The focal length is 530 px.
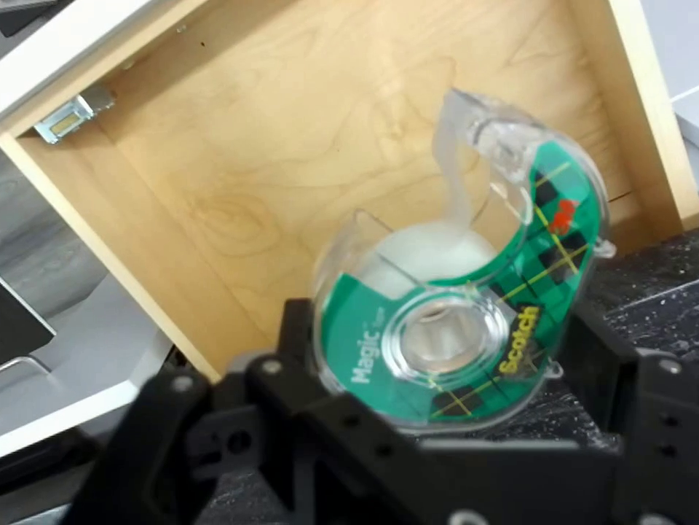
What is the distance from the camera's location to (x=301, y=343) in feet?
0.438

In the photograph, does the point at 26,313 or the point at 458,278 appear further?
the point at 26,313

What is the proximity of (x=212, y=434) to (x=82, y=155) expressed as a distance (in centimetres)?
32.8

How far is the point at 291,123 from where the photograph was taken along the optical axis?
390 mm

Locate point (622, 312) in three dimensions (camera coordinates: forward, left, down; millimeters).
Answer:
(266, -133, 24)

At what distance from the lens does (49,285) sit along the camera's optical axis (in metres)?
1.458

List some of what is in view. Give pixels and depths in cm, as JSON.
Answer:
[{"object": "tape", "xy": [363, 343], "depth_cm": 14.4}]

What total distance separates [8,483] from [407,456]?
0.576 meters

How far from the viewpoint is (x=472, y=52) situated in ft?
1.180

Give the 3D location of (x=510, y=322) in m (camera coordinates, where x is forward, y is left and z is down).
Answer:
(0.147, -0.044, 0.016)

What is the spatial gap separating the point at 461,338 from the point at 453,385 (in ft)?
0.045

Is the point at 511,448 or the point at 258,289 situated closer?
the point at 511,448

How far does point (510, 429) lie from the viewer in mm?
308

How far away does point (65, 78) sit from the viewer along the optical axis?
29.5 cm

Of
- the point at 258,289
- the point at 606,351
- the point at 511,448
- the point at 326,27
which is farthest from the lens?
the point at 258,289

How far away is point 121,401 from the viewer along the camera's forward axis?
0.416 metres

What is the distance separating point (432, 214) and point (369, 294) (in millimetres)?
291

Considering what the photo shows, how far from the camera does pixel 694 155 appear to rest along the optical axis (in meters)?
0.361
